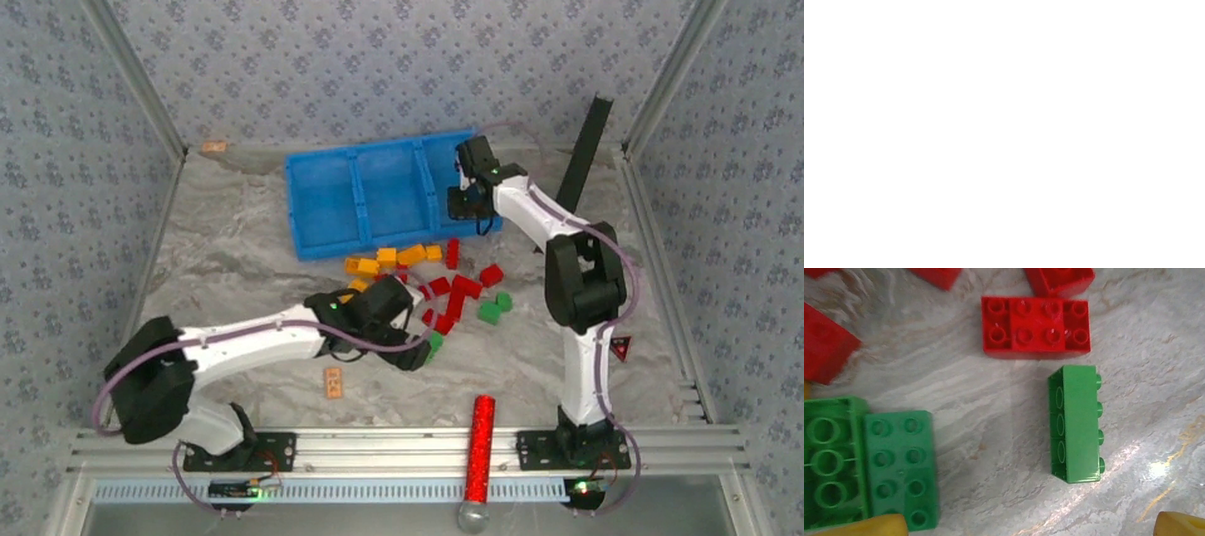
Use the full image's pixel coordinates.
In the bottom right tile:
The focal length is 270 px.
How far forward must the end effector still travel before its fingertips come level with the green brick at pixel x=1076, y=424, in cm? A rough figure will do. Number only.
6
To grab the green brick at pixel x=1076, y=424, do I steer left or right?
right
